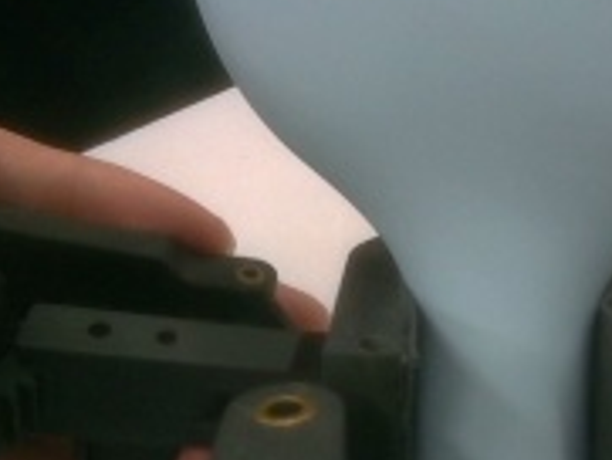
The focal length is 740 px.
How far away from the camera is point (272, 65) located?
0.081 metres

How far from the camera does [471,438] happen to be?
0.265ft

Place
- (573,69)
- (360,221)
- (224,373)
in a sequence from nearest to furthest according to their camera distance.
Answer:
(573,69), (224,373), (360,221)

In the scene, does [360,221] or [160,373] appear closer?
[160,373]

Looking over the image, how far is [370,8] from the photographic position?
0.073 m

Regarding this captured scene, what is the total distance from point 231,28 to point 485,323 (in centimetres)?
4.2

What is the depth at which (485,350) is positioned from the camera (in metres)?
0.080

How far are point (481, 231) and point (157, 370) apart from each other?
0.058 meters

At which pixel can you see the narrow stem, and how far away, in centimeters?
[505, 397], 8.0 centimeters

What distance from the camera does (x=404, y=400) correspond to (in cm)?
7.4

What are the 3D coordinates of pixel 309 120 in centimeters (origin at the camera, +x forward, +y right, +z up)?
(8.2, 0.1, 1.2)

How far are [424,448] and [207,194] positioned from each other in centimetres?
26.9

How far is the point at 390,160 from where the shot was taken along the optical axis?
0.080 meters

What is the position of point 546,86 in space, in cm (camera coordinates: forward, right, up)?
(7.1, 2.4, 1.4)

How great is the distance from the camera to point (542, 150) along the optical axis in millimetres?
74

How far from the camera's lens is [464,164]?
0.077 meters

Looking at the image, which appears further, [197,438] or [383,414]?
[197,438]
